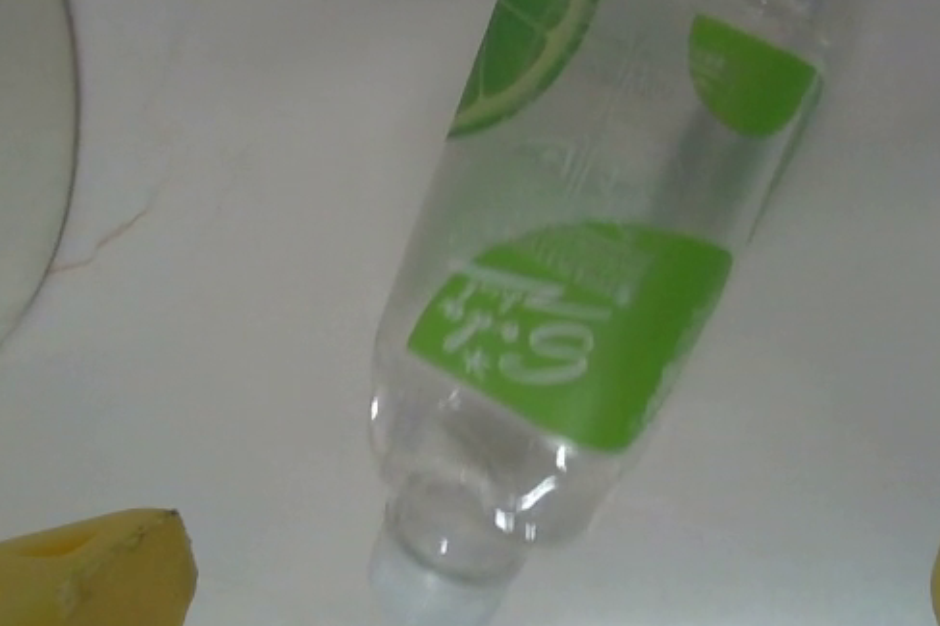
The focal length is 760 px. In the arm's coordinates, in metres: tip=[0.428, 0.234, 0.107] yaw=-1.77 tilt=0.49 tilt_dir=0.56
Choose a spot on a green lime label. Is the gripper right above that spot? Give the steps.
Green lime label: pixel (548, 0)
Spot straight below the gripper: (643, 448)
Offset right in the picture ≈ -0.014 m
Offset up in the picture ≈ 0.075 m
Picture right, in the arm's axes = (cos(yaw), sin(yaw)) = (cos(-1.77), sin(-1.77)) = (-0.198, -0.980)
Picture up, in the arm's axes = (-sin(yaw), cos(yaw)) = (0.980, -0.198)
Move = offset right × picture right + offset up × picture up = -0.014 × (-0.198, -0.980) + 0.075 × (0.980, -0.198) = (0.076, -0.001) m
Target = tip + move = (0.428, 0.234) + (0.076, -0.001) = (0.504, 0.233) m
Distance to move = √(0.076² + (-0.001)²) = 0.076 m
Lined up (within 0.02 m)? 0.076 ≥ 0.02, so no
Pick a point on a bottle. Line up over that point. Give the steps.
Bottle: pixel (667, 26)
Spot straight below the gripper: (643, 448)
Offset right in the picture ≈ 0.005 m
Offset up in the picture ≈ 0.069 m
Picture right, in the arm's axes = (cos(yaw), sin(yaw)) = (cos(-1.77), sin(-1.77)) = (-0.198, -0.980)
Picture up, in the arm's axes = (-sin(yaw), cos(yaw)) = (0.980, -0.198)
Move = offset right × picture right + offset up × picture up = 0.005 × (-0.198, -0.980) + 0.069 × (0.980, -0.198) = (0.067, -0.019) m
Target = tip + move = (0.428, 0.234) + (0.067, -0.019) = (0.495, 0.215) m
Distance to move = √(0.067² + (-0.019)²) = 0.070 m
Lined up before moving (within 0.02 m)? 0.070 ≥ 0.02, so no
